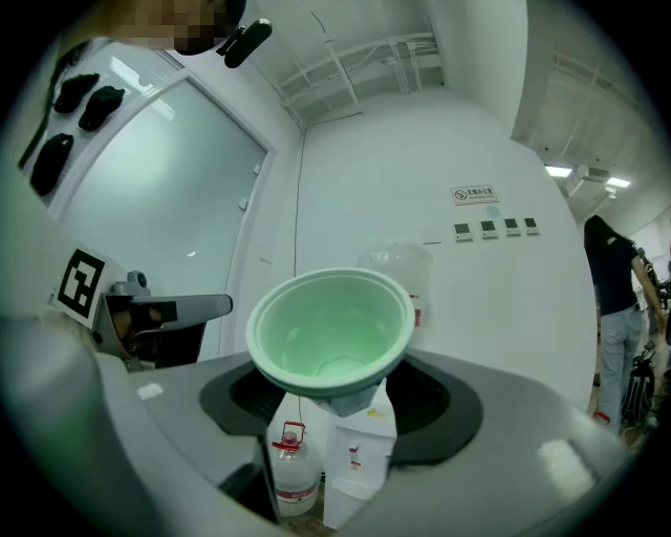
* **the spot at pixel (356,198) observed depth:** 95cm.
* **the spot at pixel (287,163) distance to camera:** 131cm.
* **the spot at pixel (375,411) depth:** 36cm.
